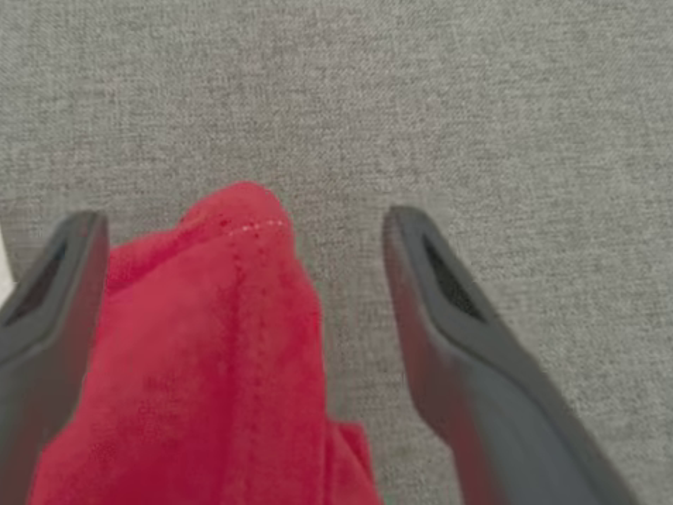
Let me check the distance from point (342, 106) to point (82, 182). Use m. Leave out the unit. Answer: 0.063
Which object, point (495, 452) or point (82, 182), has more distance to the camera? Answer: point (82, 182)
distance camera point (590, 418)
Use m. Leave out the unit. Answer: 0.155
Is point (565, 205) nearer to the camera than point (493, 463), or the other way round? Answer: point (493, 463)
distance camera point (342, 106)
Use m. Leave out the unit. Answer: 0.164
